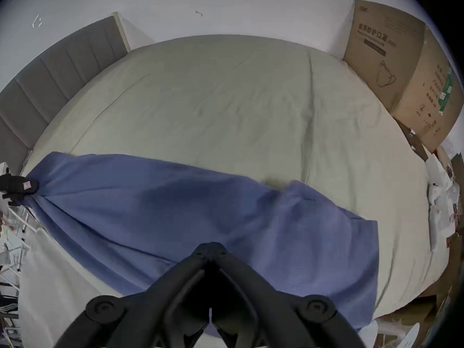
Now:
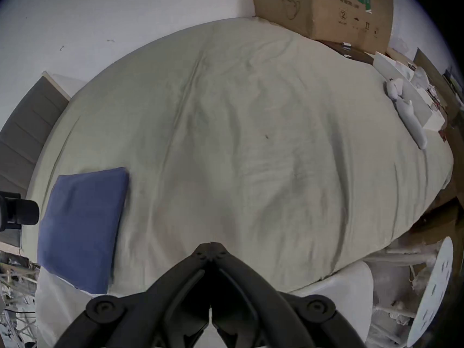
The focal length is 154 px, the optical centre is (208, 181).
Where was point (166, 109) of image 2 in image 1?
[290, 131]
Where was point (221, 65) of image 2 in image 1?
[335, 110]
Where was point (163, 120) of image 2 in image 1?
[289, 144]
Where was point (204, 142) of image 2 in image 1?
[331, 194]
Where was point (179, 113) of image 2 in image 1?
[306, 145]
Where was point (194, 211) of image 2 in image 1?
[315, 260]
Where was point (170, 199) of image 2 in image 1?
[296, 241]
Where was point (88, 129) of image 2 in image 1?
[165, 93]
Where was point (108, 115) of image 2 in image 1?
[201, 93]
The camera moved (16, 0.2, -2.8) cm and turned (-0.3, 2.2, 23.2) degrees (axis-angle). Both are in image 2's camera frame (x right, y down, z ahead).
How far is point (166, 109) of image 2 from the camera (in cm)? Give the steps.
Same point in image 1: (290, 131)
Lens distortion: too large to triangulate
Estimated depth ≈ 25.4 cm
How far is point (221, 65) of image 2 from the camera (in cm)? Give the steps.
Same point in image 1: (335, 110)
Lens distortion: too large to triangulate
Estimated depth ≈ 27.9 cm
